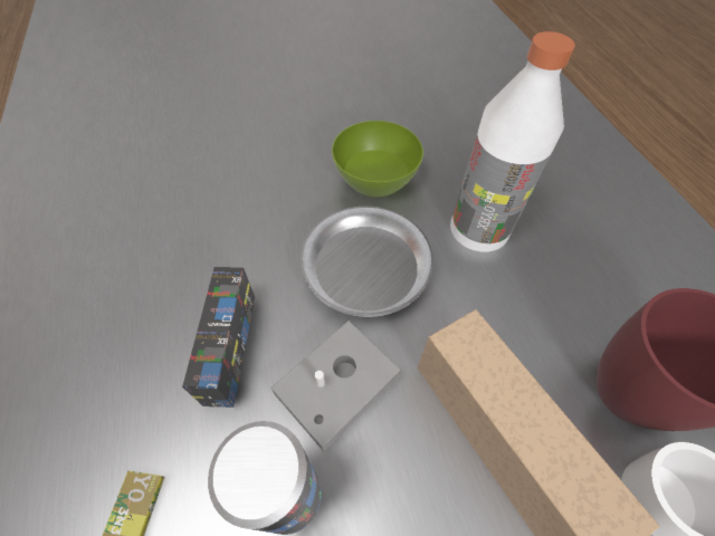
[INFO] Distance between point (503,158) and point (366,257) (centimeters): 17
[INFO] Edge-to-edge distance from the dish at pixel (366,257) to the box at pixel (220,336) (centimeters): 5
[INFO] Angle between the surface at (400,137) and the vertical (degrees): 18
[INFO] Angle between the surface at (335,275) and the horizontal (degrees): 0
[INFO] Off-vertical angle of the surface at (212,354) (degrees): 90
